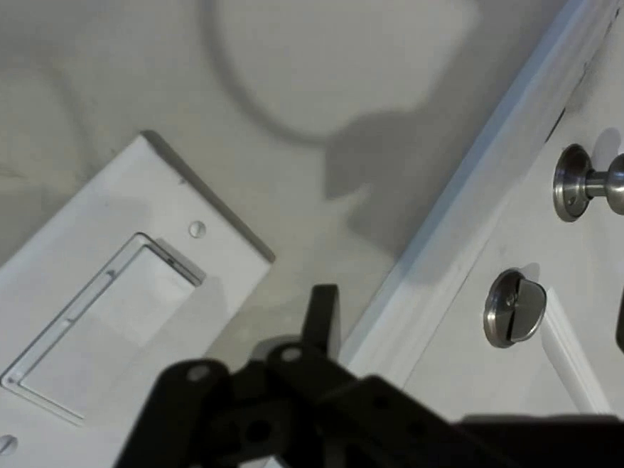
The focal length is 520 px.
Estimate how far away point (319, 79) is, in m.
0.252
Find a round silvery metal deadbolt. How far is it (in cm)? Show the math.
Location: (526, 311)
Opposite edges: (500, 348), (525, 277)
Size in pixels = sqrt((525 - 500)**2 + (348 - 277)**2) = 75 px
Real size ~ 5.9 cm
Depth = focal length * real size / size in pixels = 520 * 5.9 / 75 = 40.9 cm
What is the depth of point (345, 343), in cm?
28.3
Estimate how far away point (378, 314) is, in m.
0.287
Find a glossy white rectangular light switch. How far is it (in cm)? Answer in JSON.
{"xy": [105, 327], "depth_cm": 18.9}
